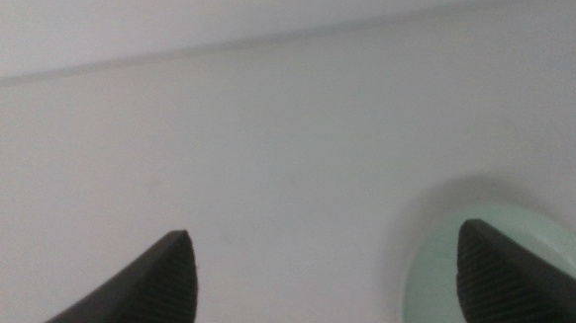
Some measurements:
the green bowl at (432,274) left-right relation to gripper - right
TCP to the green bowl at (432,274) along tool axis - 0.193 m
